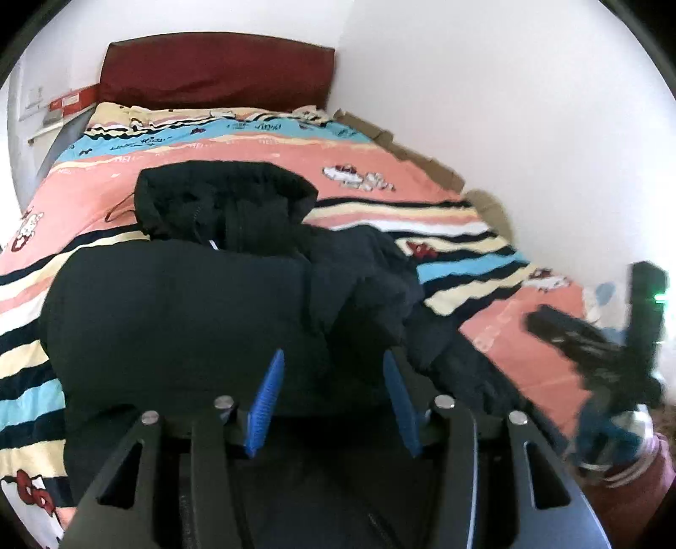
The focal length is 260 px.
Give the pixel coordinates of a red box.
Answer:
(68, 101)

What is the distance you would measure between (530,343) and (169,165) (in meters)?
0.71

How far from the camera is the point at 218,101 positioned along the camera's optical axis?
1092mm

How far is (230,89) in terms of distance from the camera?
3.530 ft

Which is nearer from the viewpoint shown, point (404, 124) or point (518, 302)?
point (518, 302)

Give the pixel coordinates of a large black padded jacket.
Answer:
[186, 312]

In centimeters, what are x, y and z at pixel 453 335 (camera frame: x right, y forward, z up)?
(16.2, 32.0, -6.9)

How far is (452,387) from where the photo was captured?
9.86 inches

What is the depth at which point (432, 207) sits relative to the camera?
0.77 meters

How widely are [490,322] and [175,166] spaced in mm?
630

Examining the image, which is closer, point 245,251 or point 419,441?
point 419,441

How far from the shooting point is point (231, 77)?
3.359 ft

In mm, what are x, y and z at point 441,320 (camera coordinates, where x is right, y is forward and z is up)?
(153, 345, -52)

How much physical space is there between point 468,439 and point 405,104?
4.419 ft

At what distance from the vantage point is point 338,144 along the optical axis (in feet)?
3.40

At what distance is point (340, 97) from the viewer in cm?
135.3

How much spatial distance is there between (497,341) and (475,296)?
124 millimetres

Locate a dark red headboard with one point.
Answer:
(216, 66)

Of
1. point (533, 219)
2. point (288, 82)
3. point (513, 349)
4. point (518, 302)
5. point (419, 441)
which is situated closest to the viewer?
point (419, 441)

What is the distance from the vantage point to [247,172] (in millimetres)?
458
